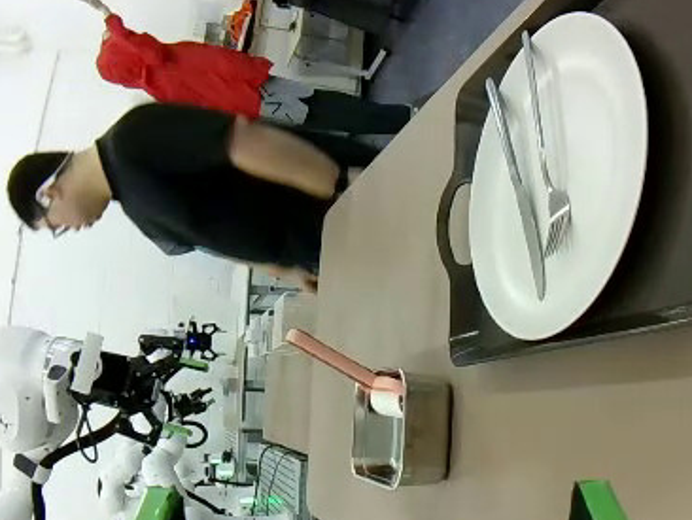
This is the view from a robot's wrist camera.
measured distance the surface at (x=343, y=67) to the surface at (x=409, y=420): 176.4 inches.
the surface at (x=566, y=452) camera depth: 18.8 inches.
camera range to the surface at (x=403, y=12): 157.5 inches.
